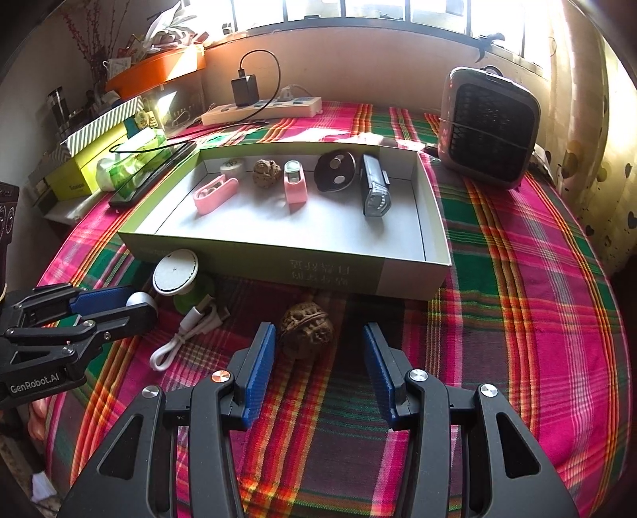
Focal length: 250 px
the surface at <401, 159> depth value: 21.3 centimeters.
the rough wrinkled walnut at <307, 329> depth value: 11.7 centimeters.
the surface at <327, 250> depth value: 12.4 centimeters.
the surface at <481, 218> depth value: 19.3 centimeters.
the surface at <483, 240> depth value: 17.5 centimeters.
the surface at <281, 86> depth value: 47.9 centimeters.
